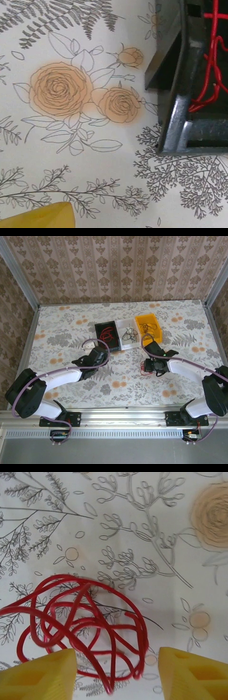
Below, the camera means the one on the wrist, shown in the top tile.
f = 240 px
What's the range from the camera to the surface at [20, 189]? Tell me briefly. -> Roughly 14.7cm from the viewpoint.
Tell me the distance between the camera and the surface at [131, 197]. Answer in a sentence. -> The surface at [131, 197] sits about 15.2cm away.
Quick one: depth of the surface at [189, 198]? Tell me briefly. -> Looks like 15.6cm.
